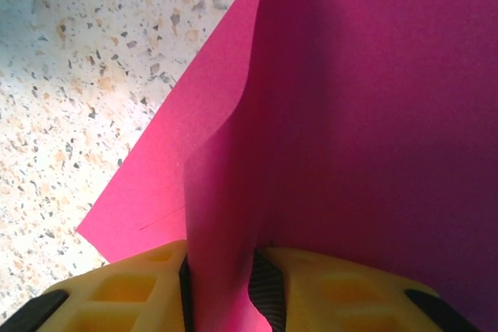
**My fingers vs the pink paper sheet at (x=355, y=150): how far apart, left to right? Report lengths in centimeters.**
right: 2.6

